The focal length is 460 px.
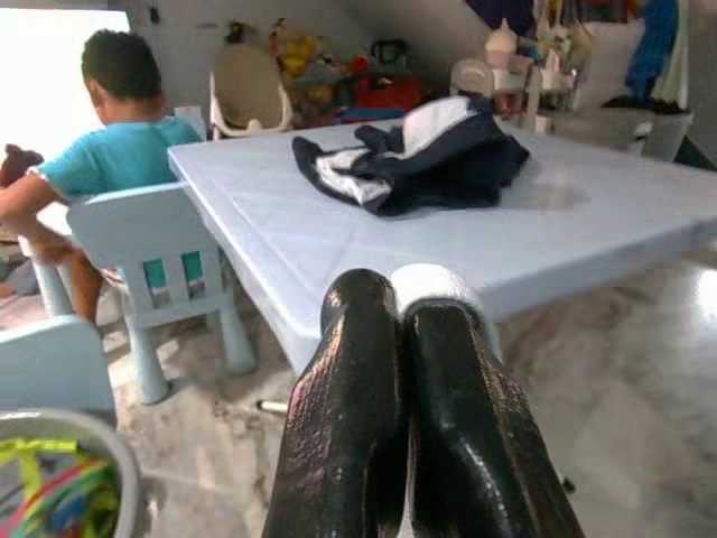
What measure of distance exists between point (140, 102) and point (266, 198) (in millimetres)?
628

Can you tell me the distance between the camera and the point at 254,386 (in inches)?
49.54

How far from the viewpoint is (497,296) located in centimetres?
39.6

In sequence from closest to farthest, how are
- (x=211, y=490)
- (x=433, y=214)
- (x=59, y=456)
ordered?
(x=59, y=456), (x=433, y=214), (x=211, y=490)

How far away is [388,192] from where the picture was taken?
0.52m

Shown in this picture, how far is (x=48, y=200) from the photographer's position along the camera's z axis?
3.015ft

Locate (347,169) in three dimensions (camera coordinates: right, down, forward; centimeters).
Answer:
(-1.7, -12.9, 60.7)

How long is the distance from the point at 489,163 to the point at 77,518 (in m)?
0.52

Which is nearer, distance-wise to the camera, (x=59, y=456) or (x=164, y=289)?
(x=59, y=456)

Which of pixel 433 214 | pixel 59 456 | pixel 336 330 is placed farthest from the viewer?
pixel 433 214

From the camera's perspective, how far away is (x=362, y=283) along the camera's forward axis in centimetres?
8.5

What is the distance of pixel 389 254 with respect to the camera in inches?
17.63

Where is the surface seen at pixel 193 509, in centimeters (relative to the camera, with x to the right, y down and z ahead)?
(-35.2, 51.1, 95.3)

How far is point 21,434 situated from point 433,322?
0.54 meters

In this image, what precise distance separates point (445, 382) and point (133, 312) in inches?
46.42

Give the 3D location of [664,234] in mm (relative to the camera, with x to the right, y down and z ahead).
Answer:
(336, -35, 498)

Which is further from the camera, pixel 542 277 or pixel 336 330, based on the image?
pixel 542 277

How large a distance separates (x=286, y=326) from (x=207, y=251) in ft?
2.61

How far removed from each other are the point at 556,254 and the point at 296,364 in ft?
0.89

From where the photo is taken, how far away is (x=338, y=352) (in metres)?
0.07

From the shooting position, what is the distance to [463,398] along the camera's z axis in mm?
61

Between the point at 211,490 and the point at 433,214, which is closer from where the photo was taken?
the point at 433,214

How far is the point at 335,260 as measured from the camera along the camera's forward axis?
0.44m
